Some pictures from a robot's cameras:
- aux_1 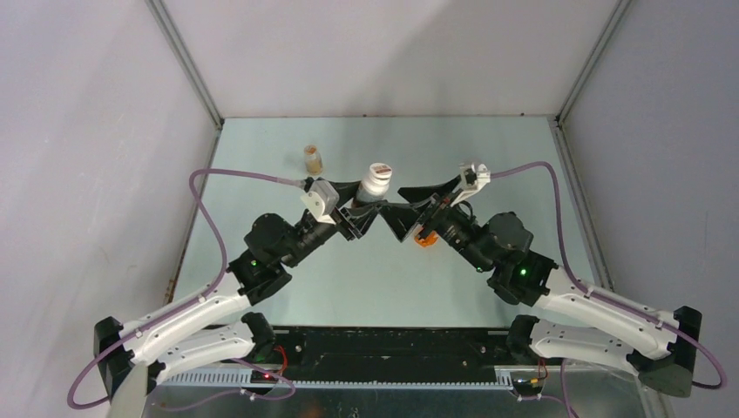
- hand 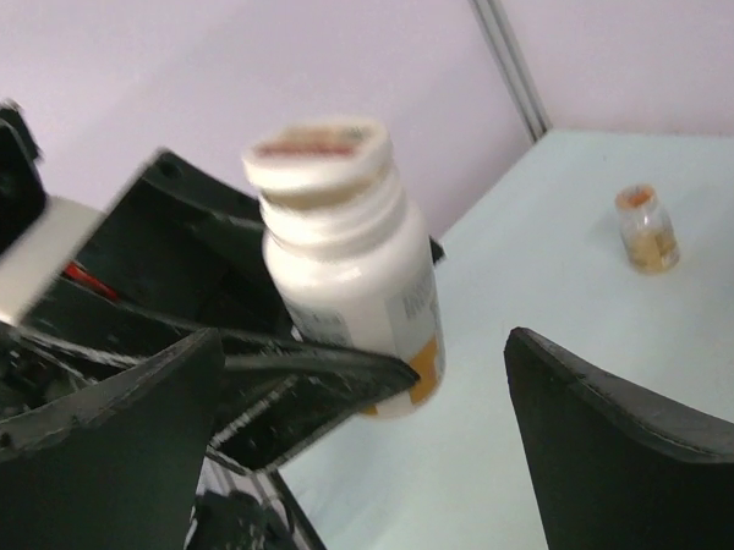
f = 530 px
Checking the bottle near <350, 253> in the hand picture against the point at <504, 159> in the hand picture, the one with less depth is the bottle near <350, 253> in the hand picture.
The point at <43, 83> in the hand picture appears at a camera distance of 23.1 inches.
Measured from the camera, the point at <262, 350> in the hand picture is 6.5 inches away.
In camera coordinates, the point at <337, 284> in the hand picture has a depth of 5.6 inches.
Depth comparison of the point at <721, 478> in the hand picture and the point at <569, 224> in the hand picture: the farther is the point at <569, 224> in the hand picture.
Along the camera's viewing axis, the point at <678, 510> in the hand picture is 2.7 inches out.
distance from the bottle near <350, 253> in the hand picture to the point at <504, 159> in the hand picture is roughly 34.1 inches
